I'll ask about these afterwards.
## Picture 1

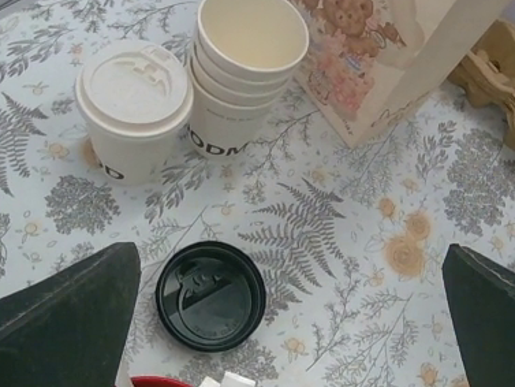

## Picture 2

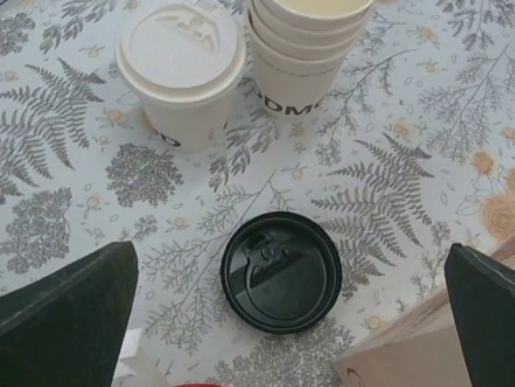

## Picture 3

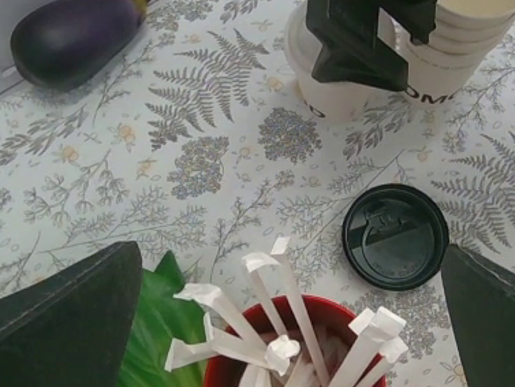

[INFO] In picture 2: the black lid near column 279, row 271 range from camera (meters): 0.414
